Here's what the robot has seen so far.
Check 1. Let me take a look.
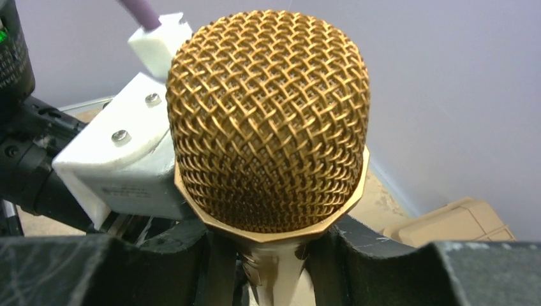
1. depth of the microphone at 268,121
about 5.6 centimeters
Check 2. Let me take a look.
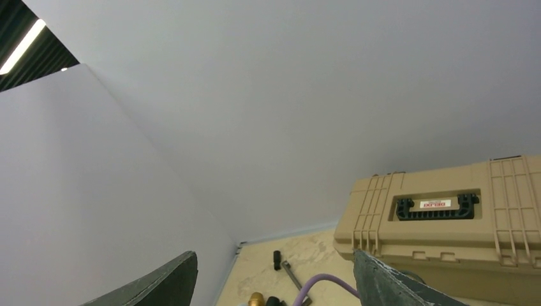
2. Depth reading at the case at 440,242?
about 35.5 centimeters
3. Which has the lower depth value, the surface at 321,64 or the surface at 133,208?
the surface at 321,64
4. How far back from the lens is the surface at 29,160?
about 50.6 centimeters
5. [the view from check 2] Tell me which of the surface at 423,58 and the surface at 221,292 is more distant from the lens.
the surface at 221,292
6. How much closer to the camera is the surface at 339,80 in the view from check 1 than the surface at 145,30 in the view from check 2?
48.6 centimeters
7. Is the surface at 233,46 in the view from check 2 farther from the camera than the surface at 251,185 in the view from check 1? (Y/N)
Y
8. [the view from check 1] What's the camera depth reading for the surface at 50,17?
about 49.6 centimeters
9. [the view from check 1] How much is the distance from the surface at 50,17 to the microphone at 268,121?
about 64.7 centimeters
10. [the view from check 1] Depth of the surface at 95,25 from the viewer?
about 54.7 centimeters
